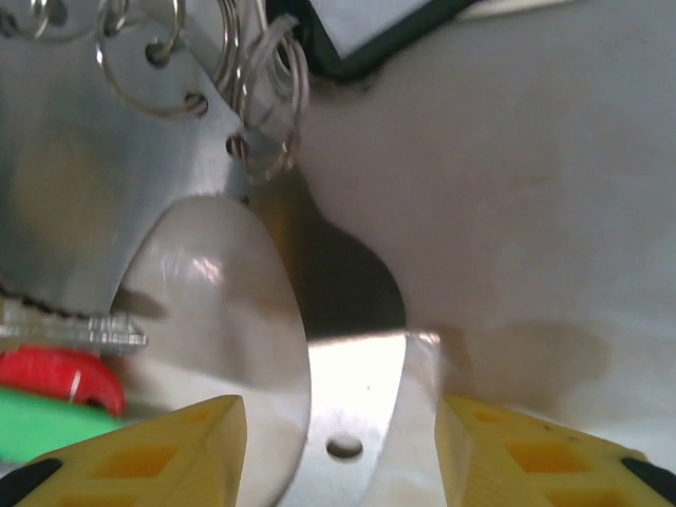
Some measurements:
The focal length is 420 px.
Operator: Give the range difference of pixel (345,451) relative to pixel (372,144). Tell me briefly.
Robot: 3 cm farther.
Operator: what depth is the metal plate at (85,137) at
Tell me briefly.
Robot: I'd estimate 8 cm.
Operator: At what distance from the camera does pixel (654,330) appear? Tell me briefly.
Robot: 8 cm from the camera.
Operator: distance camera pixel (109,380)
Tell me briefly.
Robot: Estimated at 10 cm.
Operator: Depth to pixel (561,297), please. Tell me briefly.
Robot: I'd estimate 8 cm.
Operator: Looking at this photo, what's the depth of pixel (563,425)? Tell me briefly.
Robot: I'd estimate 9 cm.
